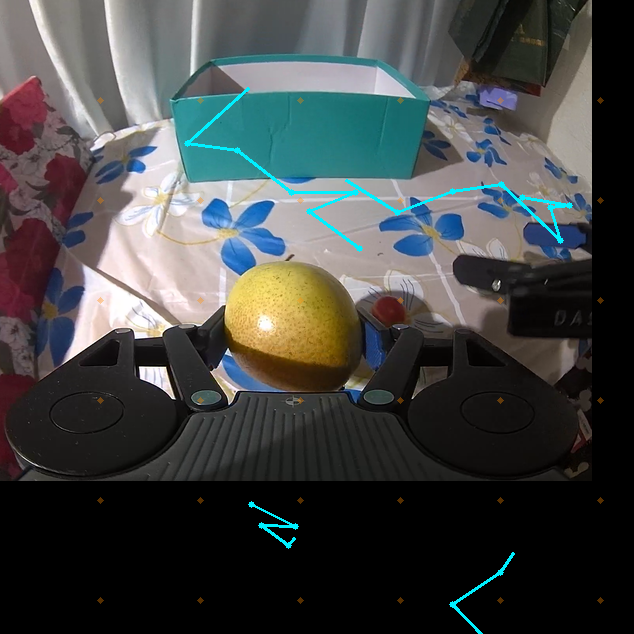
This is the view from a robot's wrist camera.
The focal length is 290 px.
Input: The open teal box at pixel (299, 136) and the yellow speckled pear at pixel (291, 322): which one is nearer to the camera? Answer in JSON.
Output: {"value": "yellow speckled pear"}
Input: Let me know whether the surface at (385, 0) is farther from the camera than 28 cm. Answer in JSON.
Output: {"value": true}
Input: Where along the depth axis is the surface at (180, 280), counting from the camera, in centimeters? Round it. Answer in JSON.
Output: {"value_cm": 24}
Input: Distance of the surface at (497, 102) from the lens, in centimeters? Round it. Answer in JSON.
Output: {"value_cm": 44}
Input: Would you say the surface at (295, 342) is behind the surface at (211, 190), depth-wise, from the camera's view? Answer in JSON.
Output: {"value": false}
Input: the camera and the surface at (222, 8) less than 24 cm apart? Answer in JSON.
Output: {"value": false}
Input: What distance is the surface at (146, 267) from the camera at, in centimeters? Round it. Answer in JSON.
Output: {"value_cm": 25}
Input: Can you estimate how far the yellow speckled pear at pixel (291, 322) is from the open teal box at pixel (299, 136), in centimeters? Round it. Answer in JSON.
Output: {"value_cm": 25}
